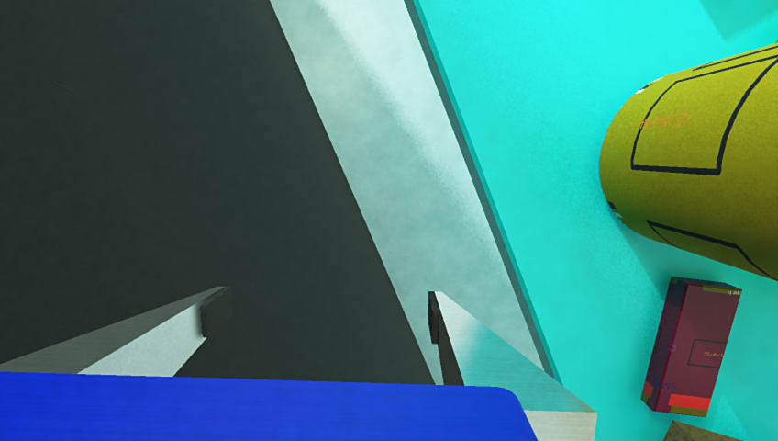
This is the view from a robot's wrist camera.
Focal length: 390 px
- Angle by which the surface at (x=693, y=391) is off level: 0 deg
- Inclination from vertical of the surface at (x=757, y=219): 0 deg
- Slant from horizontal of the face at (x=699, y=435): 90 deg
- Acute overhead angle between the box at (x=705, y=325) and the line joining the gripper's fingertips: 84 deg
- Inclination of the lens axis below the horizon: 80 deg
